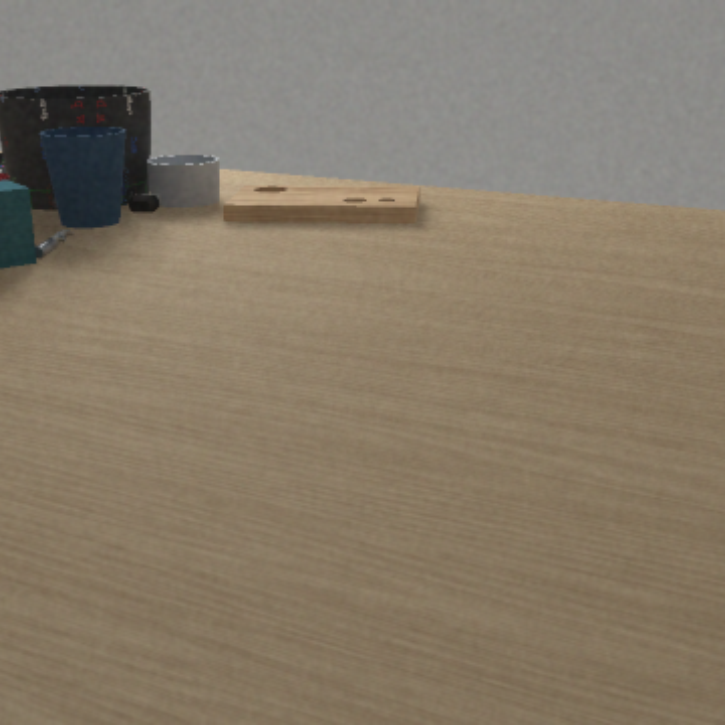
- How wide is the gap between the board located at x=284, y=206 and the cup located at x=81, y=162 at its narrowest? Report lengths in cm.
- Approximately 9.6 centimetres
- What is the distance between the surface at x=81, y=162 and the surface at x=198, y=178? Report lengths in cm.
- Approximately 14.6 centimetres
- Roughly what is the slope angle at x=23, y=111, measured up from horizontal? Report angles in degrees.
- Approximately 88°
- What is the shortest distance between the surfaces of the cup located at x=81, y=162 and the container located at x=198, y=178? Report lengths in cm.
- Approximately 6.0 centimetres
